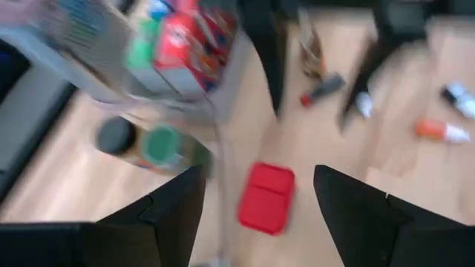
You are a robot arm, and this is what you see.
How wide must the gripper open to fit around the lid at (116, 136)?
4.2 cm
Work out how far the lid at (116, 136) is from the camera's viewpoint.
26.1 cm
